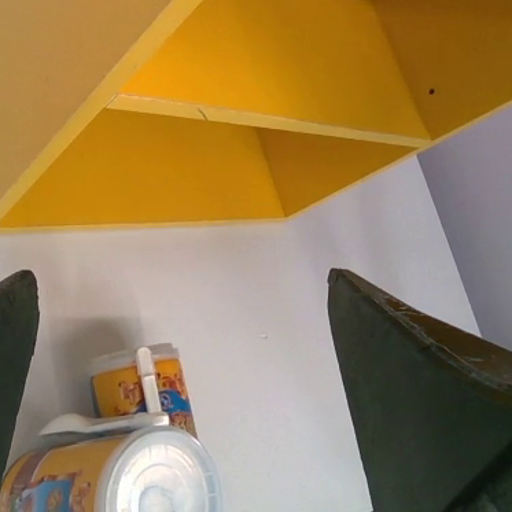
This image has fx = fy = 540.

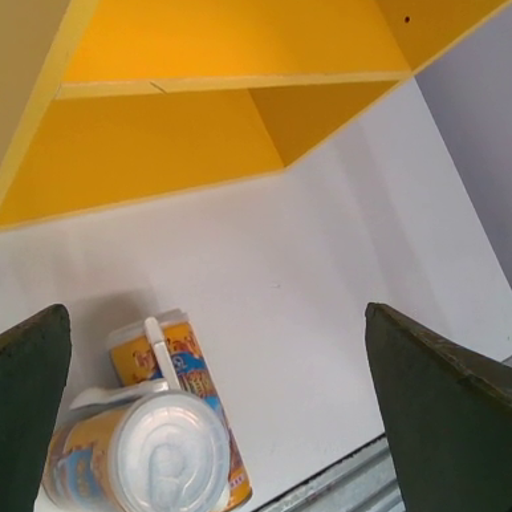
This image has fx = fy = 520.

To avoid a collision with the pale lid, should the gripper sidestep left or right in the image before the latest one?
right
